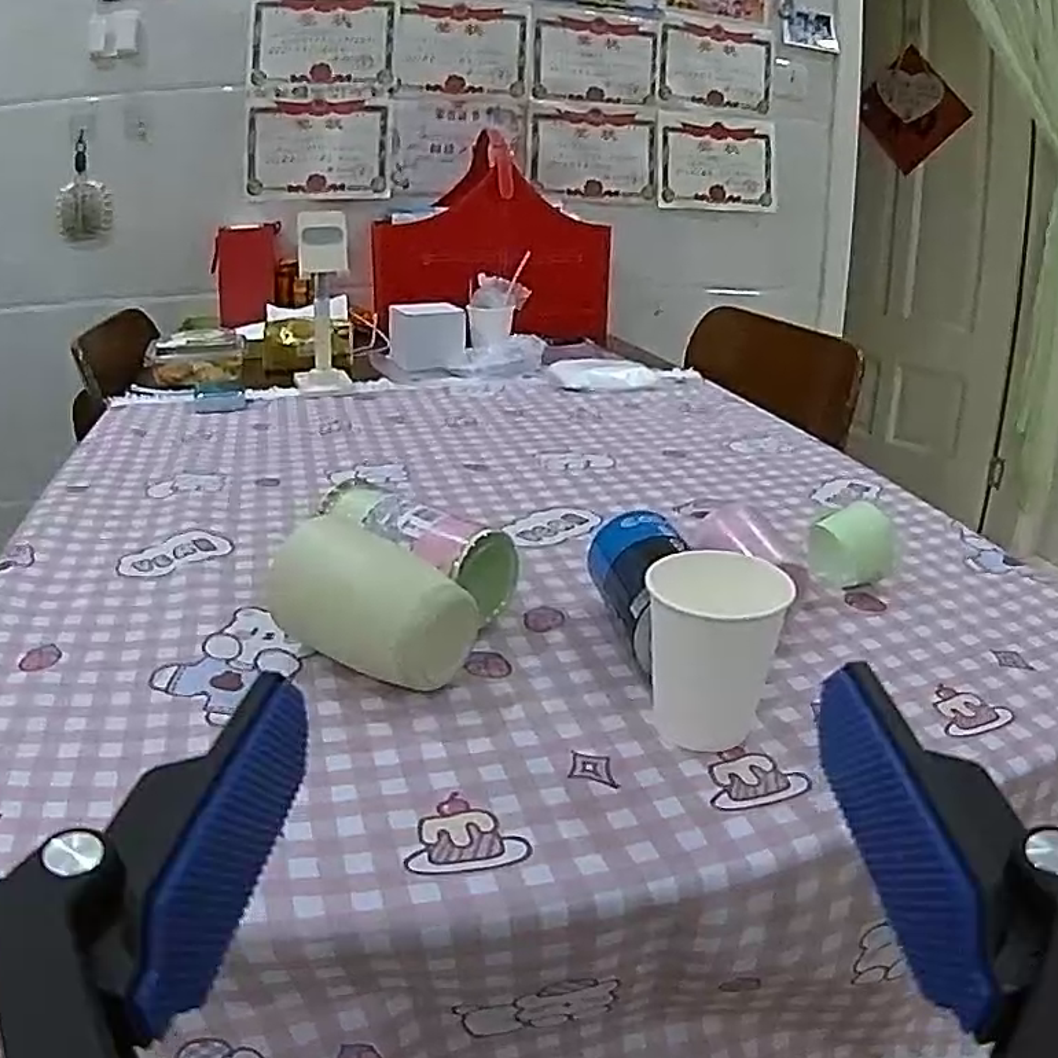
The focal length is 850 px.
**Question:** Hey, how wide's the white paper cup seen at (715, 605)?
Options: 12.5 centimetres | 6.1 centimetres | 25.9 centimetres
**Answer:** 6.1 centimetres

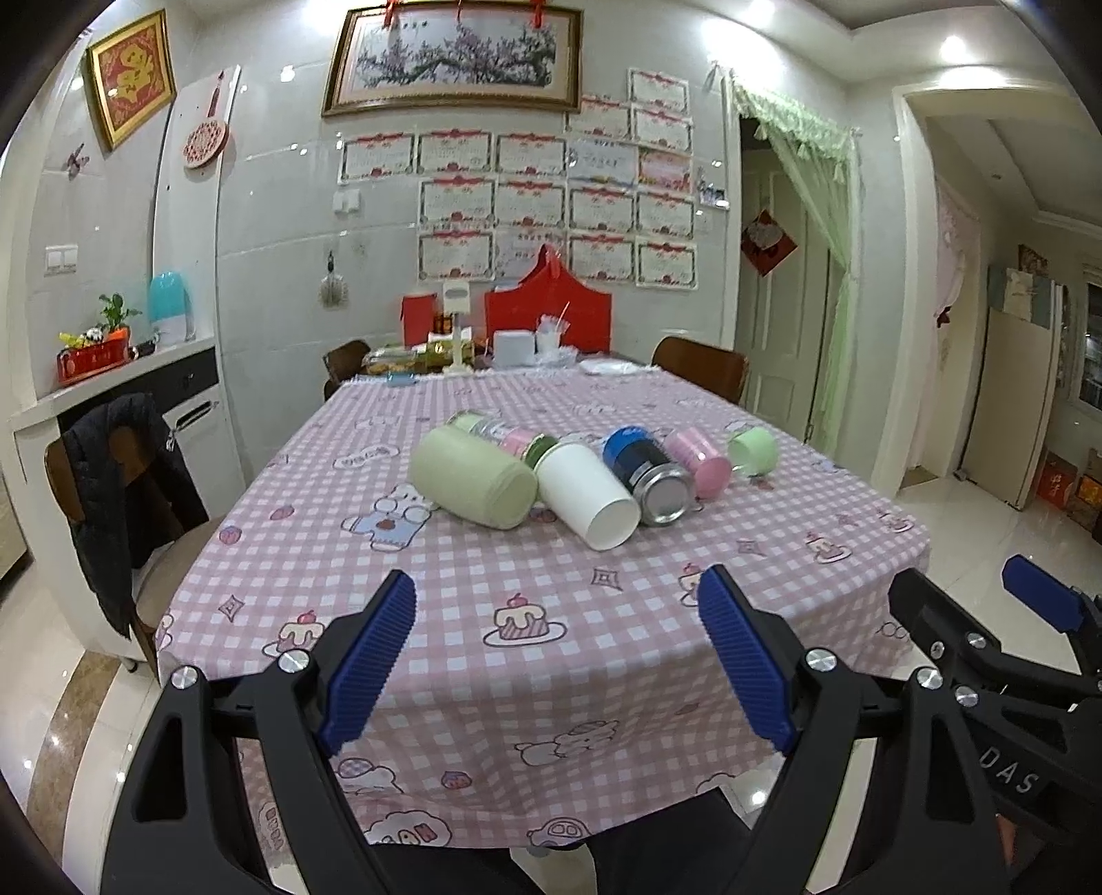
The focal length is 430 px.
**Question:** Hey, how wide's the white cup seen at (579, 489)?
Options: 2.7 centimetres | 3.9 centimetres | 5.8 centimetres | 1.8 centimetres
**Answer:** 5.8 centimetres

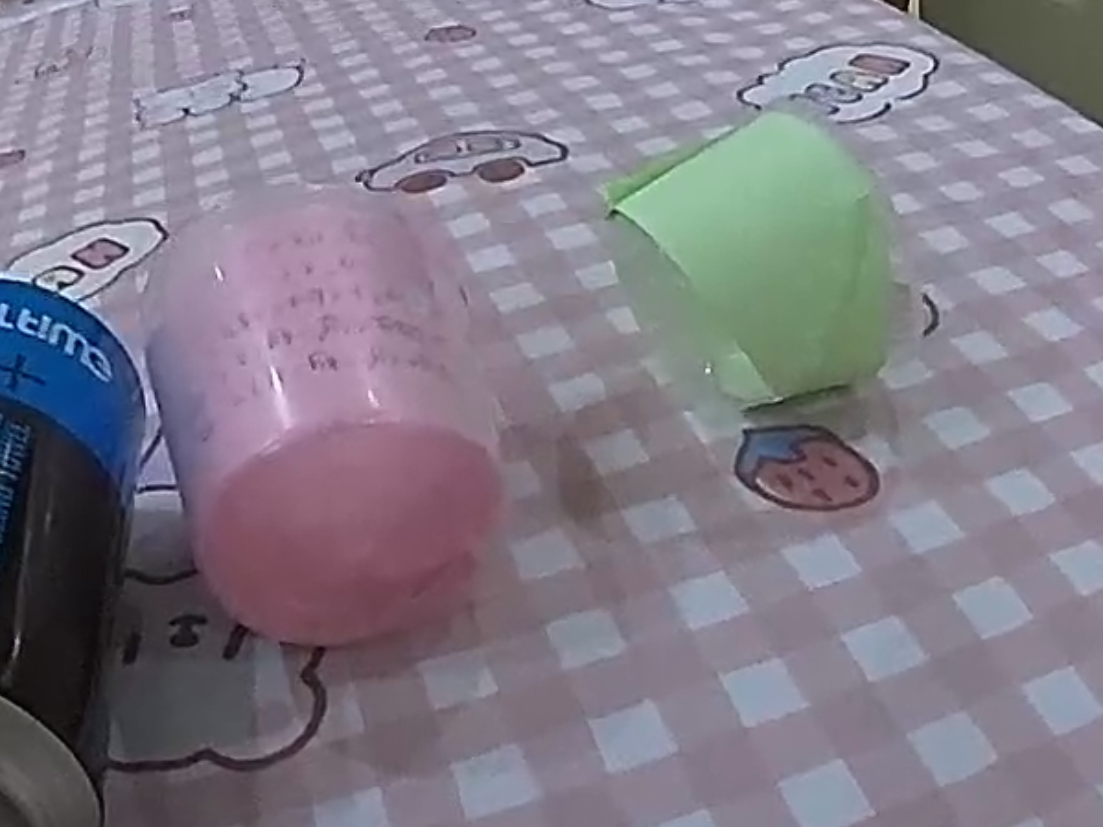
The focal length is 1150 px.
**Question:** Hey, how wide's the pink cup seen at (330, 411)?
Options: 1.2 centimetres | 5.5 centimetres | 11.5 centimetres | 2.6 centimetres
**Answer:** 5.5 centimetres

